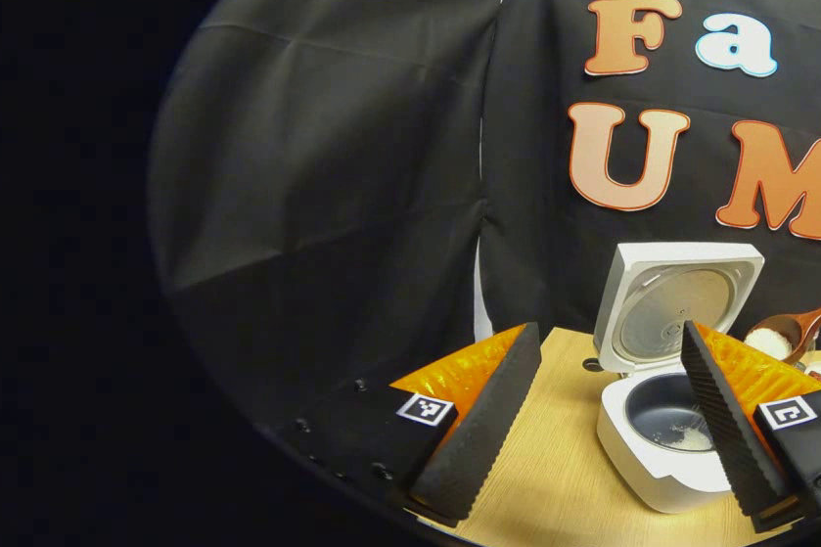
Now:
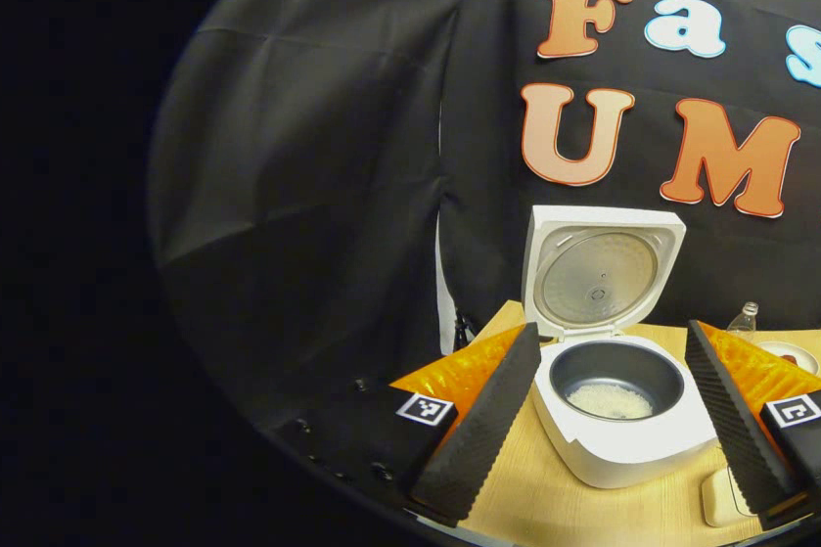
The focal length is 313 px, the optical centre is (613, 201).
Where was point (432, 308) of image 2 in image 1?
[469, 334]
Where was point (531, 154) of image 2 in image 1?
[580, 177]
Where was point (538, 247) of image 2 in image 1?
[626, 287]
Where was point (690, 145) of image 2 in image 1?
[746, 168]
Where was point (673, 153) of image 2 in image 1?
[730, 176]
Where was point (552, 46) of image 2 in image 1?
[600, 63]
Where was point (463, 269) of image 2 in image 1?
[502, 293]
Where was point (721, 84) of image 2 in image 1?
[774, 104]
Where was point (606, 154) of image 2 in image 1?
[660, 178]
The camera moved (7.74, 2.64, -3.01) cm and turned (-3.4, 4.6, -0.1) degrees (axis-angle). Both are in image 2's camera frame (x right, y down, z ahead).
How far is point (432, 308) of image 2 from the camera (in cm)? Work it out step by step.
Same point in image 1: (469, 334)
Lens distortion: too large to triangulate
Estimated depth ~ 89.1 cm
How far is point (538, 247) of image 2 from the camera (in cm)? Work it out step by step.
Same point in image 1: (626, 287)
Lens distortion: too large to triangulate
Estimated depth ~ 37.6 cm
